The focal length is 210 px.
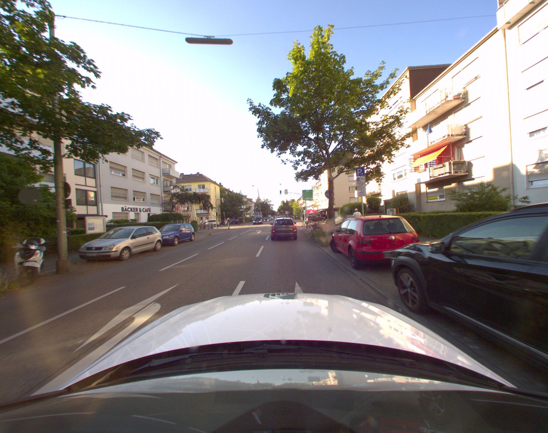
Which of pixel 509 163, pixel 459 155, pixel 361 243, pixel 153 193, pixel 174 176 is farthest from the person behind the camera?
pixel 174 176

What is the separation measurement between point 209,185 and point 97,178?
114 ft

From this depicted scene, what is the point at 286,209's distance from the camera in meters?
68.0

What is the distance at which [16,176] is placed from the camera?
9.42 meters

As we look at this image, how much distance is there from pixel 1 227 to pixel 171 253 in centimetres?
657

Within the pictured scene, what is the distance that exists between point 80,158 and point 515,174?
72.0 feet

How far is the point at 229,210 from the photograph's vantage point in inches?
2397

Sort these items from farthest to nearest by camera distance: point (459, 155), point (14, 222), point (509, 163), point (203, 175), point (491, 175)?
1. point (203, 175)
2. point (459, 155)
3. point (491, 175)
4. point (509, 163)
5. point (14, 222)

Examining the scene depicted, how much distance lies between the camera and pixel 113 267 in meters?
7.74

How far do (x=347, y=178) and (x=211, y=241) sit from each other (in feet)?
151

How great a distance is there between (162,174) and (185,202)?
32.7 ft

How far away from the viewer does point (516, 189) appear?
12.4 meters

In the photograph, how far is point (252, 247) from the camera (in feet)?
33.9

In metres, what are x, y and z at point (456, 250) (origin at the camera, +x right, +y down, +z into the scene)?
(2.18, 0.42, 2.50)

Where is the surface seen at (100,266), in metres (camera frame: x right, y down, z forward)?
(-6.97, 1.97, 8.05)

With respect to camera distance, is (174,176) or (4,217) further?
(174,176)

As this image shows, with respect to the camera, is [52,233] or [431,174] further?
[431,174]

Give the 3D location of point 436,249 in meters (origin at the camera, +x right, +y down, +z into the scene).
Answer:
(2.00, 0.43, 2.59)

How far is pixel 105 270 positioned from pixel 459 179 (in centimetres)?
2291

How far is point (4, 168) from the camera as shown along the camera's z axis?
27.1 feet

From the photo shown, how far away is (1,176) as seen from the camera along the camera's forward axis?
8.44m

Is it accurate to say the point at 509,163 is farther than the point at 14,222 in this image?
Yes

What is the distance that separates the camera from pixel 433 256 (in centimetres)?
263
